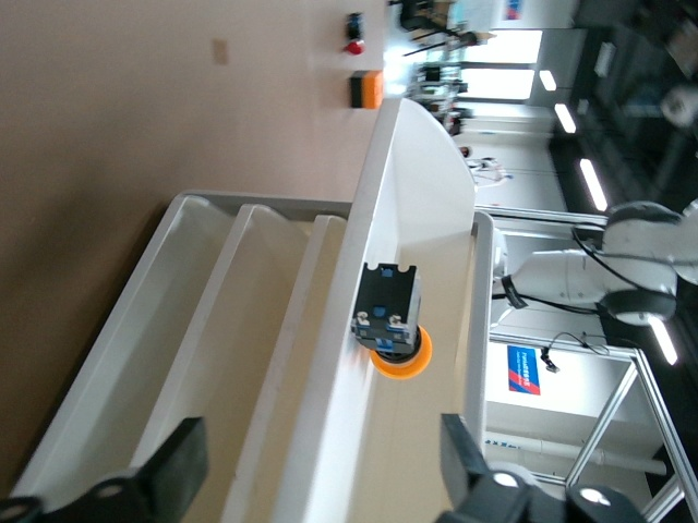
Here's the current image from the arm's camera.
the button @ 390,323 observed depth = 9 inches
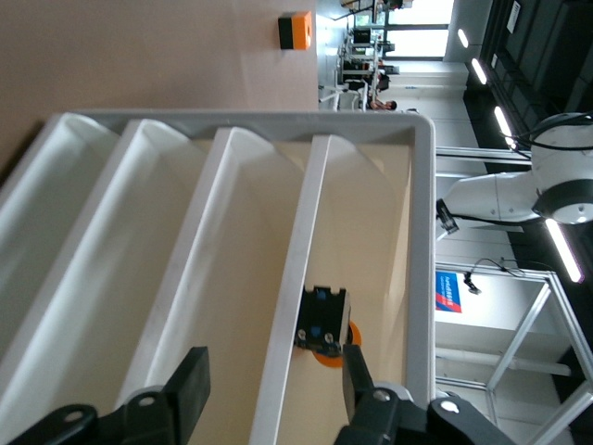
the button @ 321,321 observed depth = 8 inches
